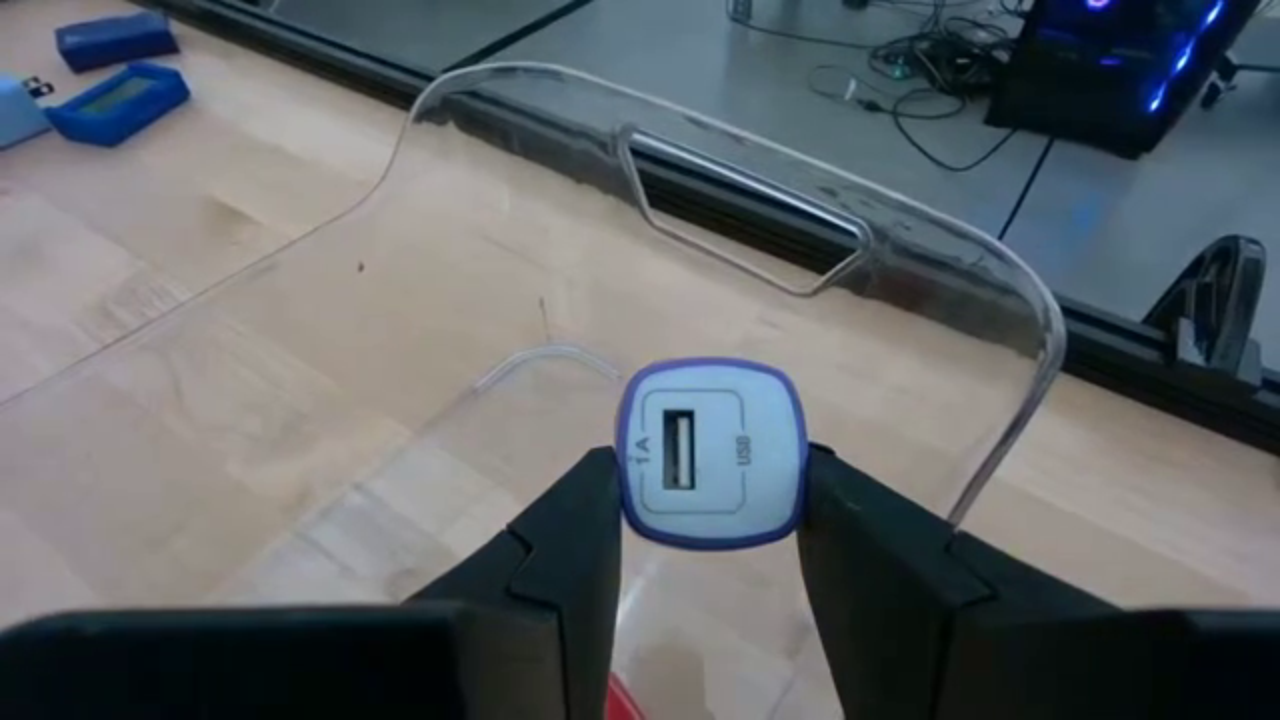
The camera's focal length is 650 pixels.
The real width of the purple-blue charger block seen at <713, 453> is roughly 0.029 m.
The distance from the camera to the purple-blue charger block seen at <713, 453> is 0.097 m.
